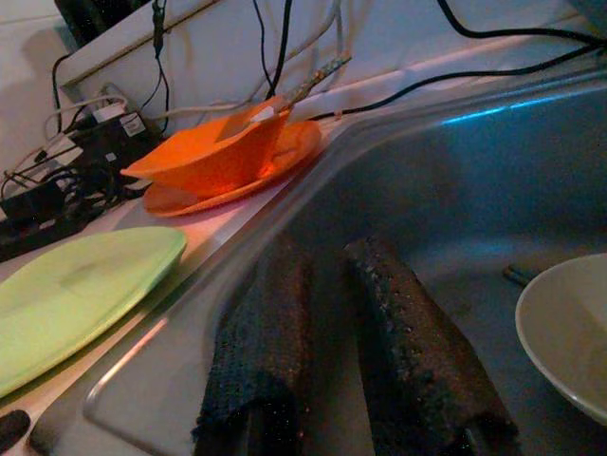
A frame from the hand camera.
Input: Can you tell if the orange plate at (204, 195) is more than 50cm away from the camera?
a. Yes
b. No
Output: b
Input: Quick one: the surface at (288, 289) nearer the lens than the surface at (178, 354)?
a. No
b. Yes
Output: b
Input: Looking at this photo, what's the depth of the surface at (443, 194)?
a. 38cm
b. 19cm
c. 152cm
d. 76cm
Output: a
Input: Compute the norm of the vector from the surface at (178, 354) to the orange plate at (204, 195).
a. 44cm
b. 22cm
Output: b
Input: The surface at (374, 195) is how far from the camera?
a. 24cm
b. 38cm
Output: b
